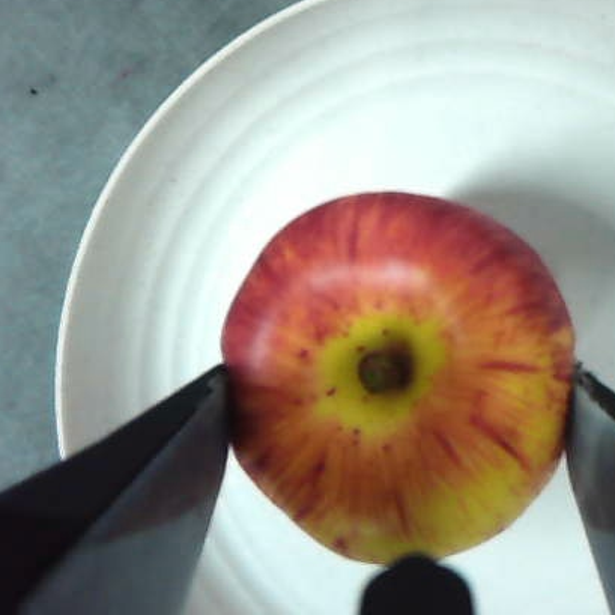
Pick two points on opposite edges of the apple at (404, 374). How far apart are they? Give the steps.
Real size ≈ 6.0 cm
Edges: (232, 394), (573, 356)
Size in the image = √((573 - 232)² + (394 - 356)²) = 343 px
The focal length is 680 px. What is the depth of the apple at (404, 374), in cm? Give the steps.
Distance from the camera = focal length · real size / size in the image = 680 · 6.0 / 343 = 11.9 cm
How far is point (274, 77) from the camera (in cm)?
17.6
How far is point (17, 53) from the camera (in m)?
0.22
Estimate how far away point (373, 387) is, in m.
0.11
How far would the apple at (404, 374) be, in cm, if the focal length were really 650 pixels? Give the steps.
Distance from the camera = focal length · real size / size in the image = 650 · 6.0 / 343 = 11.4 cm
